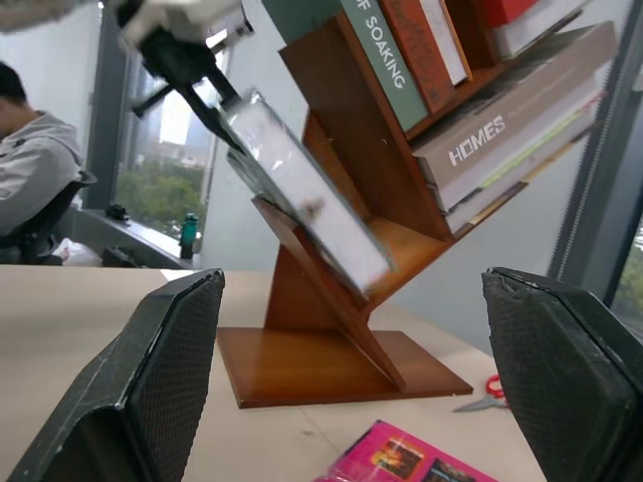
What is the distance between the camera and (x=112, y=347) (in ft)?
0.220

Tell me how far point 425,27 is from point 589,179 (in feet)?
1.721

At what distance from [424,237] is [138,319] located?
37.8cm

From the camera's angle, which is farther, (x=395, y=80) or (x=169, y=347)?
(x=395, y=80)

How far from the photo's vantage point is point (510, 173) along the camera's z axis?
40.3cm

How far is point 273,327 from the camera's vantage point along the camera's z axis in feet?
1.639

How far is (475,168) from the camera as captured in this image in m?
0.384

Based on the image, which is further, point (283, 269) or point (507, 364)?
point (283, 269)

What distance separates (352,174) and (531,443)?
41.1 cm

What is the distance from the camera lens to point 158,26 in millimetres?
294

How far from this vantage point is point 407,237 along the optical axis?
17.07 inches

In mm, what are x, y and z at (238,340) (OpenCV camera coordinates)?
(-90, 117, 460)

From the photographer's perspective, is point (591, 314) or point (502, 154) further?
point (502, 154)

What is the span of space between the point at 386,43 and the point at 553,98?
19.1cm

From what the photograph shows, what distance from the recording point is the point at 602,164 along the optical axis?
0.672m

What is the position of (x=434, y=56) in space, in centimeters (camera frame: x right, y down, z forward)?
(10.7, -16.7, 35.5)

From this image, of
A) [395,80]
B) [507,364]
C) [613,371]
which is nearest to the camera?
[613,371]

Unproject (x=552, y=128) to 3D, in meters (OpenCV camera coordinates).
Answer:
(0.245, -0.117, 0.406)

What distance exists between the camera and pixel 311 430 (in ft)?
1.108

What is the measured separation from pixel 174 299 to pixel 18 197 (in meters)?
1.196

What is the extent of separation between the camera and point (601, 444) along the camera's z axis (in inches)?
2.37

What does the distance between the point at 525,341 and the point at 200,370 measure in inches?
2.68

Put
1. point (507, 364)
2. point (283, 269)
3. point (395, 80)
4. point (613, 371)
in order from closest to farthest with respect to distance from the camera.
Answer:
1. point (613, 371)
2. point (507, 364)
3. point (395, 80)
4. point (283, 269)
